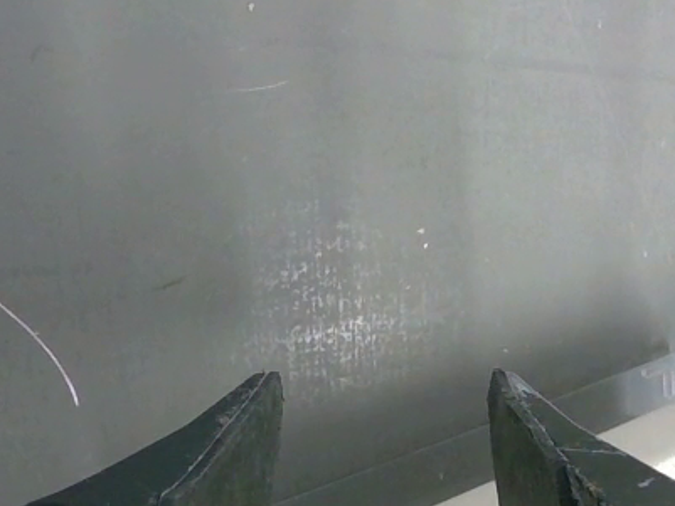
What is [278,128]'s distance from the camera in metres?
0.19

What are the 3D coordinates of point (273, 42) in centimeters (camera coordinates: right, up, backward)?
(-1.8, 5.8, -19.0)

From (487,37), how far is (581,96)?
4.7 centimetres

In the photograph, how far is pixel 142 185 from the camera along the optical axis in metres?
0.18

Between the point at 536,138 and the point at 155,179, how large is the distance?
13.3 centimetres

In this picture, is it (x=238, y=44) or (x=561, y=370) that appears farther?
(x=561, y=370)

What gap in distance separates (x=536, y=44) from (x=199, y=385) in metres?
0.16

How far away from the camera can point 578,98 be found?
241 mm

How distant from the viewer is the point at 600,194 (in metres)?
0.25

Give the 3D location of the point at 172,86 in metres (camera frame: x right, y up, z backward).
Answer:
(-0.043, 0.043, -0.179)

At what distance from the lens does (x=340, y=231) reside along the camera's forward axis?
0.20 meters

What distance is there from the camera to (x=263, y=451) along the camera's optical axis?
5.01 inches

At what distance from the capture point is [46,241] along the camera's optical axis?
16.8 cm

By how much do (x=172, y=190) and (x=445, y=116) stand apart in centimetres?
9.1

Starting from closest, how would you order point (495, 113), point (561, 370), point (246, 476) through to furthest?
point (246, 476) → point (495, 113) → point (561, 370)

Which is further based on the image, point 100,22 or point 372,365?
point 372,365

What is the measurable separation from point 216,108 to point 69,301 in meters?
0.06

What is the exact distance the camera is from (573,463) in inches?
3.46

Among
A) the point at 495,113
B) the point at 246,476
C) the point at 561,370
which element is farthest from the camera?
the point at 561,370

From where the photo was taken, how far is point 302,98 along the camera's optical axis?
0.20 m

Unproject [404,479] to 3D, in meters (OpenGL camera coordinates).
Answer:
(0.023, -0.078, -0.220)

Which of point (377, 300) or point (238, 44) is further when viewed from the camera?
point (377, 300)

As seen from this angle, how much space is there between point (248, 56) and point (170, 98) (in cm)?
2.5
